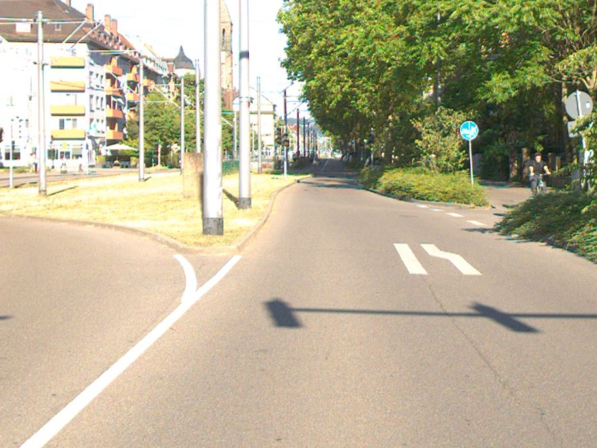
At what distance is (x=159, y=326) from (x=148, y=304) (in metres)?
1.51

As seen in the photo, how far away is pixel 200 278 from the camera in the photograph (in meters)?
14.2

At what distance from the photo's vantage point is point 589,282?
1409cm

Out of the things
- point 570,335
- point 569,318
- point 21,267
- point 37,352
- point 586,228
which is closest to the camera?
point 37,352

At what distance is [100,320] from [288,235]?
10861 mm

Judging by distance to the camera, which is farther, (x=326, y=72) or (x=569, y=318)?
(x=326, y=72)

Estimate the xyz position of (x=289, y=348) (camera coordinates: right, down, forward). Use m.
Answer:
(-0.07, 0.99, 9.31)

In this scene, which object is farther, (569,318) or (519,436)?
(569,318)

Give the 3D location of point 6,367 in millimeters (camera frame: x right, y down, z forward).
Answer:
(-2215, 1034, 8643)

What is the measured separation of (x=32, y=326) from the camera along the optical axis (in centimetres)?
1064

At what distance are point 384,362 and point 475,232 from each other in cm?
1500

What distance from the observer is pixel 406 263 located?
53.7 ft

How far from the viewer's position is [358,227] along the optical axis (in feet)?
81.1

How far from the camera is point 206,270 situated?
15.1 metres

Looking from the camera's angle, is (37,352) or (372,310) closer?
(37,352)

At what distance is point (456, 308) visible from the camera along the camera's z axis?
38.7ft

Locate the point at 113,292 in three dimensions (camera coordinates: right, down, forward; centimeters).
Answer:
(-214, 75, 1302)

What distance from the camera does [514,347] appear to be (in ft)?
31.3

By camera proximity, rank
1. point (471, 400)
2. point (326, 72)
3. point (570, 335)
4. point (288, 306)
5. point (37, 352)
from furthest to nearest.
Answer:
point (326, 72) → point (288, 306) → point (570, 335) → point (37, 352) → point (471, 400)

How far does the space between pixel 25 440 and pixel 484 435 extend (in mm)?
2612

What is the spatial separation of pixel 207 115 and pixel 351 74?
5760 cm

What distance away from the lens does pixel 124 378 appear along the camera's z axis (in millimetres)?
7911

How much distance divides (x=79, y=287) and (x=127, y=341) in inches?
174
